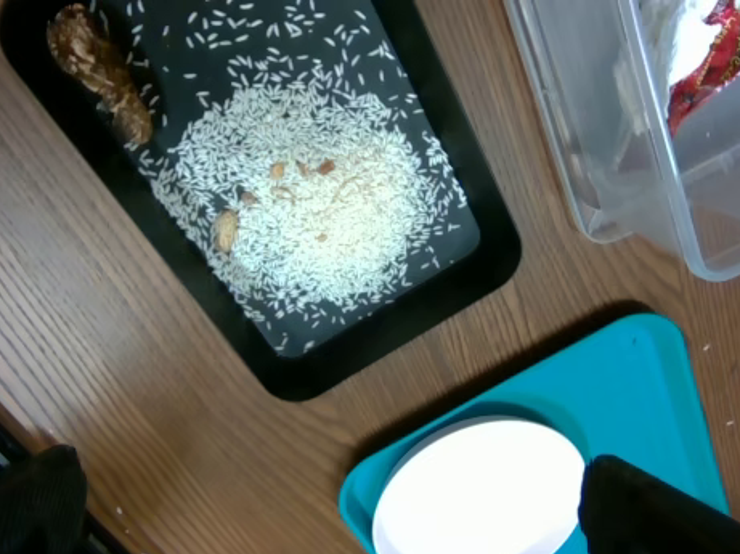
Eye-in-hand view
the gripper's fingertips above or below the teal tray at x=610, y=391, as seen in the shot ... below
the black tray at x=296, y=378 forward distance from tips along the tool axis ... 23.0 centimetres
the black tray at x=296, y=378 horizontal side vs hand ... left
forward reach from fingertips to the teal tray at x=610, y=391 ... 28.1 centimetres
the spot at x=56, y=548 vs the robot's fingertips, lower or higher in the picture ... lower
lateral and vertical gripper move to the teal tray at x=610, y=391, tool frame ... right: 22.8 centimetres, down: 19.2 centimetres
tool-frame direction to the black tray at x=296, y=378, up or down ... down
